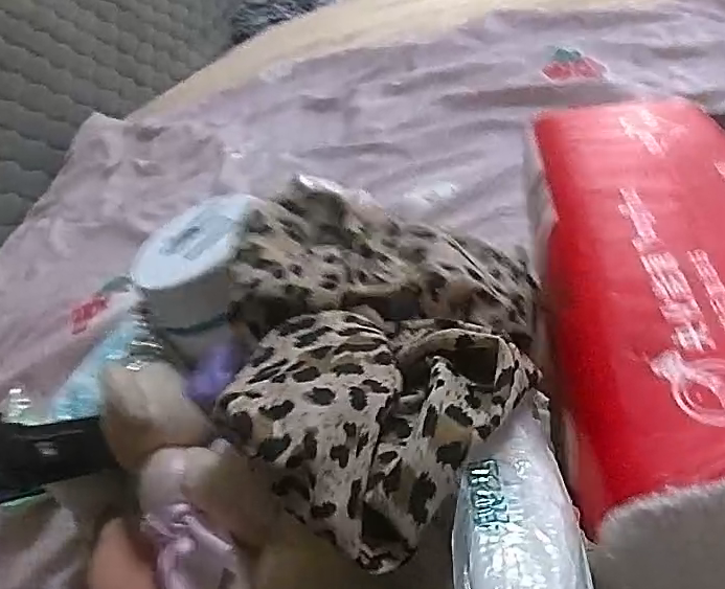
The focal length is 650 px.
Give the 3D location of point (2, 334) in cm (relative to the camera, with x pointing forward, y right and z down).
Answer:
(47.6, -30.0, 1.1)

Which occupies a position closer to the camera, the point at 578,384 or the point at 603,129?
the point at 578,384

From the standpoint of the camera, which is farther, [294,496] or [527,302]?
[527,302]

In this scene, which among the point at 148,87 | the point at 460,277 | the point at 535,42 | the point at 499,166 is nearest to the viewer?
the point at 460,277

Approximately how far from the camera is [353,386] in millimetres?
122

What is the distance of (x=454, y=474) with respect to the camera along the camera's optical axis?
10.7 centimetres

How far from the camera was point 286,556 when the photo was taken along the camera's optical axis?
0.519ft

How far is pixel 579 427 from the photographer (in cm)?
11.4

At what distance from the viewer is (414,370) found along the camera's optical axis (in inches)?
4.99

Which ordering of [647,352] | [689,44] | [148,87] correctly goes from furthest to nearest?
[148,87] > [689,44] > [647,352]

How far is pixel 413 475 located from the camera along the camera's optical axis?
10.7cm

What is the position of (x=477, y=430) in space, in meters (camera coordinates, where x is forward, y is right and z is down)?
(0.111, 0.020, 0.024)

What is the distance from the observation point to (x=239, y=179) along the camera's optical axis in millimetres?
541

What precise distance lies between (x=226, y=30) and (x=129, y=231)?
1.03 metres

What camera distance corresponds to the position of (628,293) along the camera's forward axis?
130 mm

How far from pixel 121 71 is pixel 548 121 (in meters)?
1.03

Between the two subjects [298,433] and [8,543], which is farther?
[8,543]

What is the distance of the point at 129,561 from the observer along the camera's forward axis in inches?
7.68

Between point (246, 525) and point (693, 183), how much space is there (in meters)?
0.15

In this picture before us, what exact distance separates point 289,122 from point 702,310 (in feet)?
1.80

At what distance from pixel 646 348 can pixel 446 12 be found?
2.910ft

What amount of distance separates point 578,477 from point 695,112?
16.0cm

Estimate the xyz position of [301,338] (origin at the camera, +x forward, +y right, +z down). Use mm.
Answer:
(139, -13, 9)
